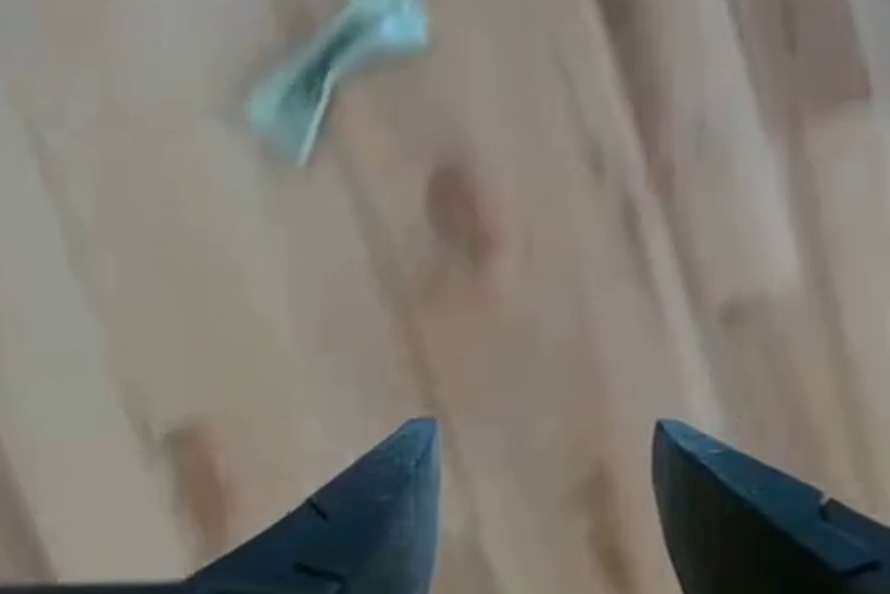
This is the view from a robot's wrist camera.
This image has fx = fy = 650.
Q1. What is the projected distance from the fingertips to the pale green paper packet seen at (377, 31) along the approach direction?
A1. About 120 mm.

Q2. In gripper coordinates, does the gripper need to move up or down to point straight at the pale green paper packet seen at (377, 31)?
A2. Up.

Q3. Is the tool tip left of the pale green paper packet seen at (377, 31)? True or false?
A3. False.

